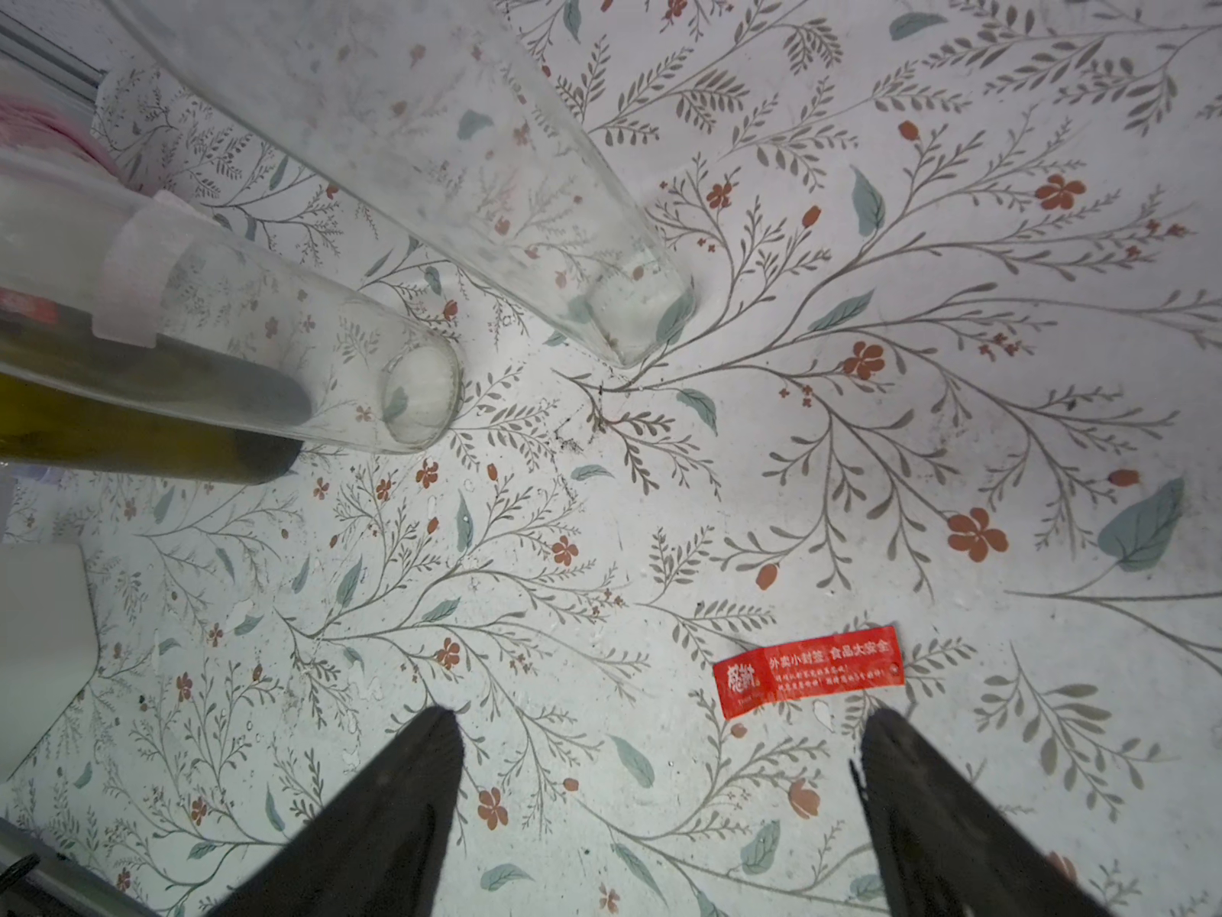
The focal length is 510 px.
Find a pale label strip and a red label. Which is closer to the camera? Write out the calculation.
Pale label strip: at (127, 270), depth ~ 17.4 cm
Red label: at (809, 670), depth ~ 21.2 cm
Comparison: 17.4 < 21.2
Closer: pale label strip
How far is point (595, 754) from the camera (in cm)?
24.3
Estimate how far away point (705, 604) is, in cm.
23.2
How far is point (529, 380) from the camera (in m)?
0.290
